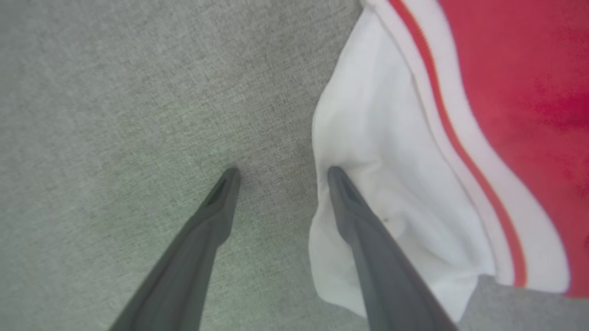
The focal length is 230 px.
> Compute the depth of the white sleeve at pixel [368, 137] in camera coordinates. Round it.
9 cm.
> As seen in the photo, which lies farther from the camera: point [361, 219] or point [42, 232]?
Point [42, 232].
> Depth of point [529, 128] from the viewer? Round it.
9 cm.
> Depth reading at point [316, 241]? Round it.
10 cm.
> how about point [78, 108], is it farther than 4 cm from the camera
Yes.
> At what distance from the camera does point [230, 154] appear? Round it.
10 cm.
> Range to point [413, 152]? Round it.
9 cm.
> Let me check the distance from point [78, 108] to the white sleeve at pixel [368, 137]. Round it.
13 cm.
